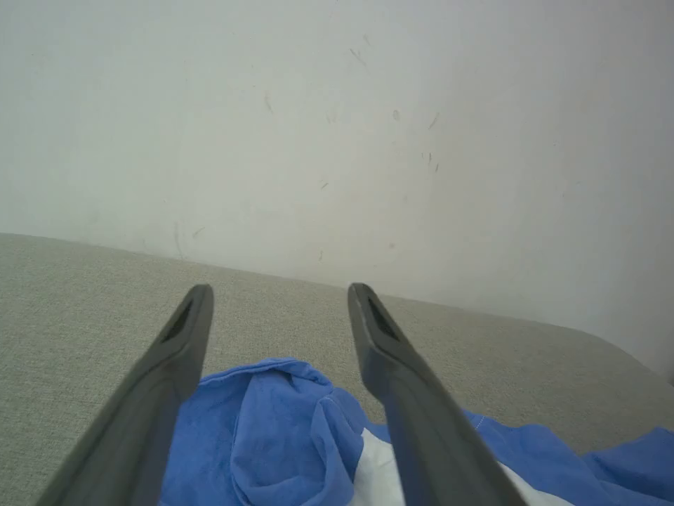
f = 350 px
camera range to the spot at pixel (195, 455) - 21.7cm
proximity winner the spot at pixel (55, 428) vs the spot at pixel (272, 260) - The spot at pixel (55, 428)
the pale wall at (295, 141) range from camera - 55.0cm
